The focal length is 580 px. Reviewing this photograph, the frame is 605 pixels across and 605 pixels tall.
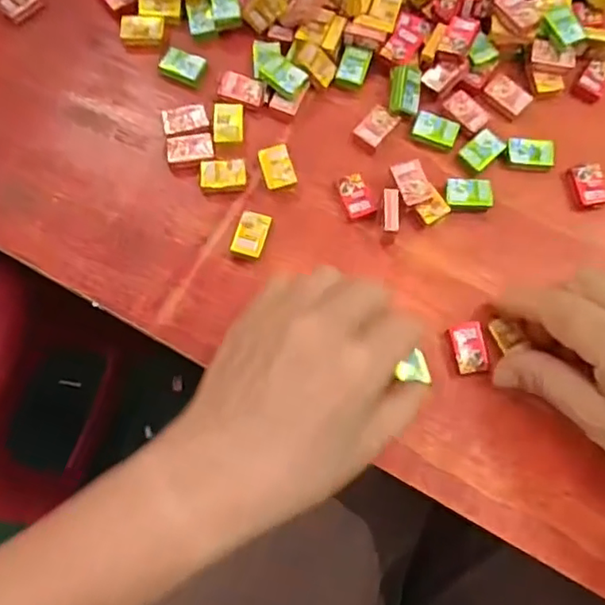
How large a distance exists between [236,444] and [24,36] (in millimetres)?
295

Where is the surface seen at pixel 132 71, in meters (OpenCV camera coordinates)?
(-0.103, -0.141, 0.351)

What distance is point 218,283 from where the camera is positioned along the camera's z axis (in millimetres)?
313

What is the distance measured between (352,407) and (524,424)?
124 mm

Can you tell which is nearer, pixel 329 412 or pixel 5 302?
pixel 329 412

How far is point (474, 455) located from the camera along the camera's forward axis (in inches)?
11.42

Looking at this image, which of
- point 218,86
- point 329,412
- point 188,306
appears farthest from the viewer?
point 218,86

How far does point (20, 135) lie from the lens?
0.335m

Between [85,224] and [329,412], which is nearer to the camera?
[329,412]

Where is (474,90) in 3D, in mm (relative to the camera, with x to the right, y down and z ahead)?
(102, -126, 342)

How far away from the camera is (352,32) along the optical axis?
343 millimetres

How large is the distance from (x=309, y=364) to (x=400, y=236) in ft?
0.438

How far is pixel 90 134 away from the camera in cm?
34.1

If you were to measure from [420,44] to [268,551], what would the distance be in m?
0.301

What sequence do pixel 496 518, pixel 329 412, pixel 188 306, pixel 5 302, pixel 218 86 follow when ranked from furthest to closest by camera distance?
pixel 5 302, pixel 218 86, pixel 188 306, pixel 496 518, pixel 329 412

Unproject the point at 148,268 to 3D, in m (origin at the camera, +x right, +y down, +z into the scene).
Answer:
(-0.084, -0.018, 0.316)

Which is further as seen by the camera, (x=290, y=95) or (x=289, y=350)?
(x=290, y=95)

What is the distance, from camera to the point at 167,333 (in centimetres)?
30.5

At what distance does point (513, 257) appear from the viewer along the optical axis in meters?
0.321

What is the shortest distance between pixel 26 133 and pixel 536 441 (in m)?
0.330

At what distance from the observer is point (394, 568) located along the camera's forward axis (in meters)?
0.379

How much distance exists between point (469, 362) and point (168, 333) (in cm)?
15.7

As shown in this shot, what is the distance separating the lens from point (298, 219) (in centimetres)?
32.3
